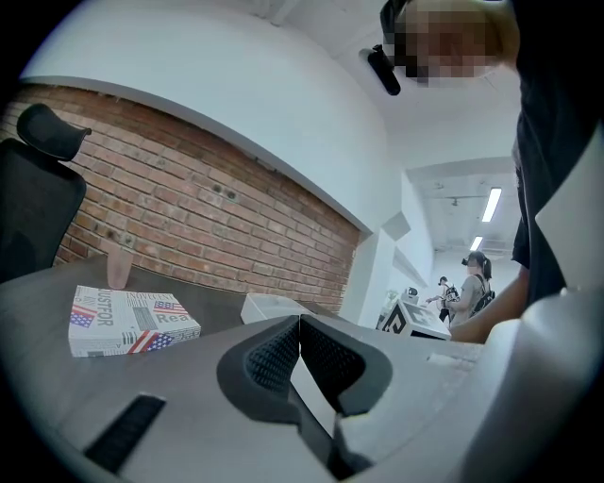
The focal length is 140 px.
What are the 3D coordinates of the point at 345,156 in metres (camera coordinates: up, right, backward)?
(0.624, 0.316, -0.908)

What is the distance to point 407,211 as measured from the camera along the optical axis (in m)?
1.118

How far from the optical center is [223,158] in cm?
58.6

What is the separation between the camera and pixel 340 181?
87.8cm

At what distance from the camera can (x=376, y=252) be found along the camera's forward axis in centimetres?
110.1

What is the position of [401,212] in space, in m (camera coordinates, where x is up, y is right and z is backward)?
(0.251, 0.831, -1.033)

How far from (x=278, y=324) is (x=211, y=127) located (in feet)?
2.587

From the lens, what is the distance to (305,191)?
2.912ft

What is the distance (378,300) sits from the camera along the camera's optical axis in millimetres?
1180

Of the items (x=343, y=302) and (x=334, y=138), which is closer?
(x=334, y=138)

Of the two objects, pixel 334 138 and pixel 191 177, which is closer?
pixel 191 177

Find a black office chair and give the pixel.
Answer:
(37,188)

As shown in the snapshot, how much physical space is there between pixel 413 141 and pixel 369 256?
1.405 m

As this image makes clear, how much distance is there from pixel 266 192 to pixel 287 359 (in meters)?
0.766

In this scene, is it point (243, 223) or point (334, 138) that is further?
point (334, 138)

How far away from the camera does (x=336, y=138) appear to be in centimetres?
84.7

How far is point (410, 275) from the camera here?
2575mm

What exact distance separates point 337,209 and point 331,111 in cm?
75.2
